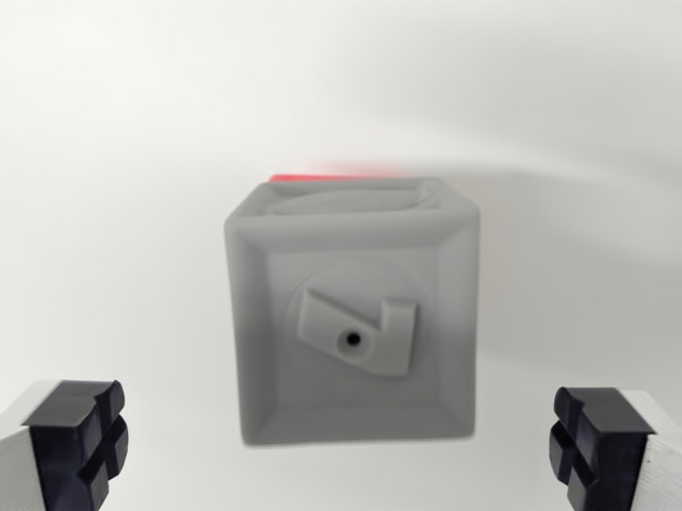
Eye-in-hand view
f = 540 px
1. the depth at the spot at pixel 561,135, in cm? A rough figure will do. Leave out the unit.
21
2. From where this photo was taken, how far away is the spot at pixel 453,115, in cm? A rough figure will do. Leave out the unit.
21
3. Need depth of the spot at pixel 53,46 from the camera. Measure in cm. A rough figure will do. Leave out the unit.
20
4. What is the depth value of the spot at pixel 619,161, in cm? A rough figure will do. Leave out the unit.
22
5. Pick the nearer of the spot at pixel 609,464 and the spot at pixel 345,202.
spot at pixel 609,464
